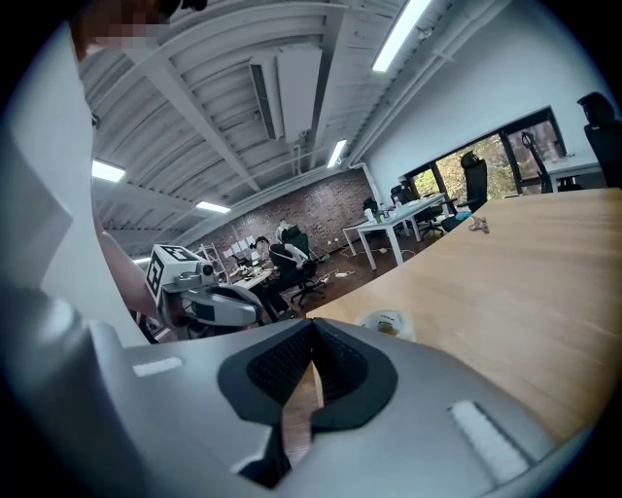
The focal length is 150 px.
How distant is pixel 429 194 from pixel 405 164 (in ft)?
2.781

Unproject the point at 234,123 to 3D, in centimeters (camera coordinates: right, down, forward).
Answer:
(-109.4, -173.6, 156.8)

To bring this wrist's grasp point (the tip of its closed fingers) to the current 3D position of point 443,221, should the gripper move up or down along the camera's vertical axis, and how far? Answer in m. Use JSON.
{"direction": "up", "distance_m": 0.359}

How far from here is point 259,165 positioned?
9.772 feet

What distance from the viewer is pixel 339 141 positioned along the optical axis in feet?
7.939

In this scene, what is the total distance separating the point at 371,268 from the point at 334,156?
250.4cm

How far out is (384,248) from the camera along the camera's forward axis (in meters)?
2.847

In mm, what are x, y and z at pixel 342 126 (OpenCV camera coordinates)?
(651, -2615, 2674)

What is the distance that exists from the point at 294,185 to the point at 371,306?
422.9cm

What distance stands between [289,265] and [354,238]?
9.621ft

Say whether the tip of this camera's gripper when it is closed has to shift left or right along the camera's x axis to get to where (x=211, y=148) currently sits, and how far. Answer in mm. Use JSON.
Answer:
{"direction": "left", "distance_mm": 1574}

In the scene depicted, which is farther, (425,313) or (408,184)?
(408,184)

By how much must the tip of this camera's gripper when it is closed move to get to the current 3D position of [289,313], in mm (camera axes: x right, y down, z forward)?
(-302, 824, 1719)

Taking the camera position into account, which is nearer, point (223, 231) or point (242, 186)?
point (242, 186)

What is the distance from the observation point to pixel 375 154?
136.55 inches

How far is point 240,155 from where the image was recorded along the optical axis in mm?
2313

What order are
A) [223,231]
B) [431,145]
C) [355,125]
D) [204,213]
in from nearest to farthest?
1. [431,145]
2. [355,125]
3. [204,213]
4. [223,231]

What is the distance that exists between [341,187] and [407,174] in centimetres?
193.4

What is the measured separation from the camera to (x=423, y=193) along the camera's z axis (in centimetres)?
285.4

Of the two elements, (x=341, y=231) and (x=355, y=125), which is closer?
(x=355, y=125)

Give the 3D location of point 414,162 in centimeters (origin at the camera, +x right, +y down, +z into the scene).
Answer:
(219.9, -181.3, 257.0)

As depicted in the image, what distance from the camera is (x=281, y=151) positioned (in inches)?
109.56

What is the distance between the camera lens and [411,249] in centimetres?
215.6

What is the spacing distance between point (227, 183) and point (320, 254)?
3118 millimetres

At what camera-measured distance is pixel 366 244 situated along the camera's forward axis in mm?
2202

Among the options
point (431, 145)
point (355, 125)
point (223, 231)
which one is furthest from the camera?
point (223, 231)

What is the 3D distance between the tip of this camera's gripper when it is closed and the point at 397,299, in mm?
309
